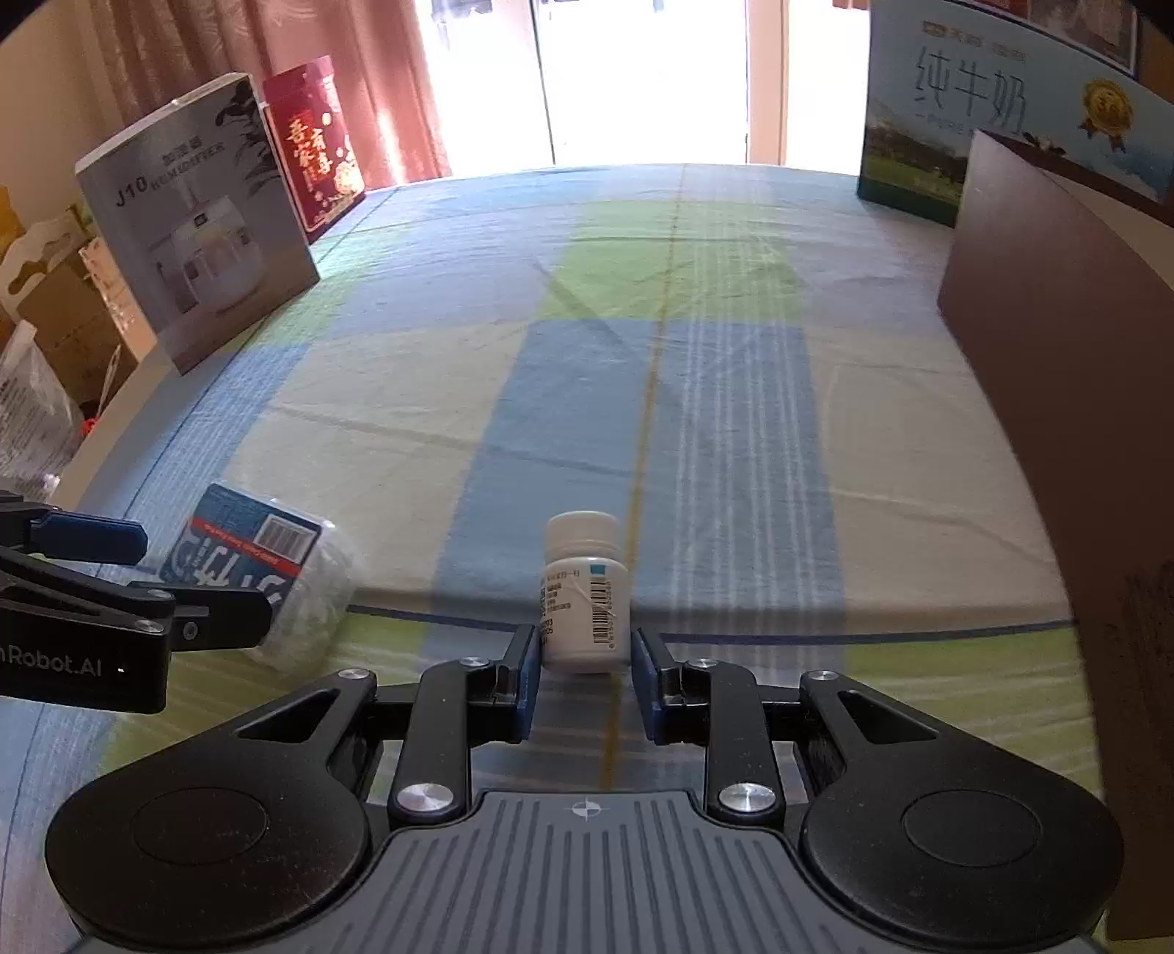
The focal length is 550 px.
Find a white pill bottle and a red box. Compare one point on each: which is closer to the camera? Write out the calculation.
White pill bottle: pixel (584, 602), depth ~ 13.5 cm
Red box: pixel (312, 147), depth ~ 36.8 cm
Compare the depths: 13.5 < 36.8
Closer to the camera: white pill bottle
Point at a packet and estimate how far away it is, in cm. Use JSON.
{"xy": [257, 551], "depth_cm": 17.3}
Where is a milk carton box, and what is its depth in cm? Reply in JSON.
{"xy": [976, 118], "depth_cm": 25.2}
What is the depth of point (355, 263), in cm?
36.8
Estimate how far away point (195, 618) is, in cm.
12.6
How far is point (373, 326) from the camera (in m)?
0.30
